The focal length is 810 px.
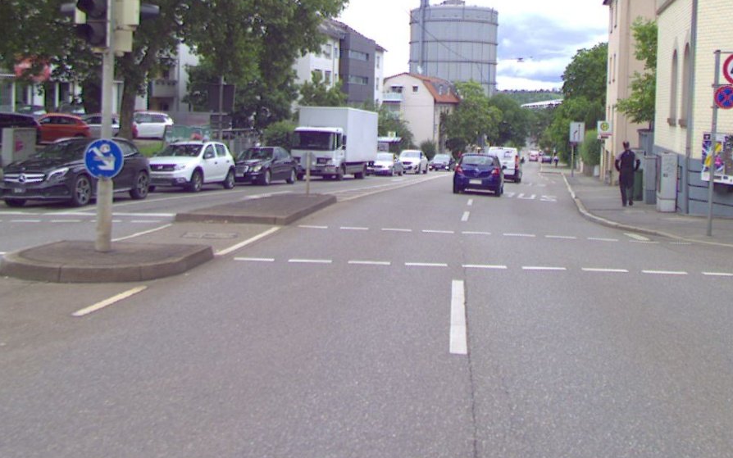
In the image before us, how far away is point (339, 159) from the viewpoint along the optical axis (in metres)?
37.7

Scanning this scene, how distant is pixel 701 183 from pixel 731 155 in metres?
1.40

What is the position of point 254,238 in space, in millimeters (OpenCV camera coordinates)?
(-1642, 116, 11975)

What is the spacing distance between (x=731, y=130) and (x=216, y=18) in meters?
24.1

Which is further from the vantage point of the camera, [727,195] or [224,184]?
[224,184]

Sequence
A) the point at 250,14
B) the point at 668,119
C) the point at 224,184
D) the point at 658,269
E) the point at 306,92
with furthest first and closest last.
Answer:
the point at 306,92 > the point at 250,14 > the point at 224,184 > the point at 668,119 > the point at 658,269

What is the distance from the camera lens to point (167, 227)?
13118 mm

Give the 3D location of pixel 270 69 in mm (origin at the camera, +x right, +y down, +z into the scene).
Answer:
(-4355, -7029, 36547)

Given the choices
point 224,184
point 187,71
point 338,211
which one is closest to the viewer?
point 338,211

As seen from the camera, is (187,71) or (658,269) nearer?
(658,269)

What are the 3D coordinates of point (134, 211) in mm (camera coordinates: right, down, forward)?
(-4600, -348, 16167)

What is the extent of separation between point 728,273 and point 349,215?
7998 mm

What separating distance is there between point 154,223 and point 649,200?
1650cm

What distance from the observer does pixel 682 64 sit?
810 inches

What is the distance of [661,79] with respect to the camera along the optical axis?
24.9m

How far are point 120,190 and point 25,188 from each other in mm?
2627

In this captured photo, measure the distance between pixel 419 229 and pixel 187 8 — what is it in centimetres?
1797

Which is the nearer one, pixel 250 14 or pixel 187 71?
pixel 250 14

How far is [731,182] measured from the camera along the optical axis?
17156 mm

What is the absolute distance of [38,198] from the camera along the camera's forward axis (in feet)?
55.5

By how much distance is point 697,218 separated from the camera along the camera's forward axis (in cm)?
1743

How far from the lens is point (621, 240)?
43.9 ft

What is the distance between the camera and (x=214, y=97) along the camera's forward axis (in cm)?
4002
